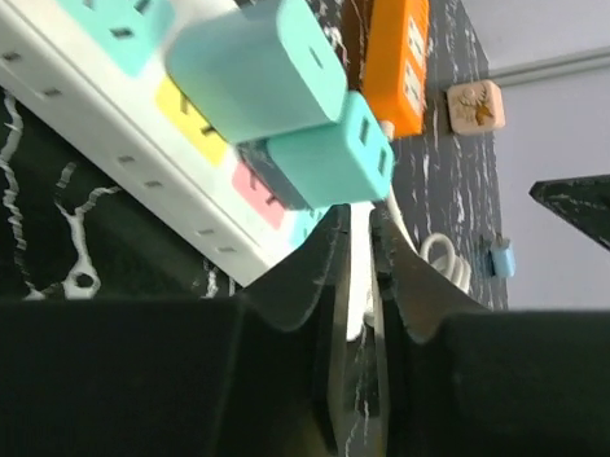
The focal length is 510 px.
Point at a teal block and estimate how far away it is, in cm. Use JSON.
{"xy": [258, 66], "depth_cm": 15.0}
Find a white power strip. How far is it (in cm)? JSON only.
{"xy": [126, 118], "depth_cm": 14.5}
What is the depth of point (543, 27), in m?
0.850
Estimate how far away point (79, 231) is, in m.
0.157
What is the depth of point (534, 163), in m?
0.888
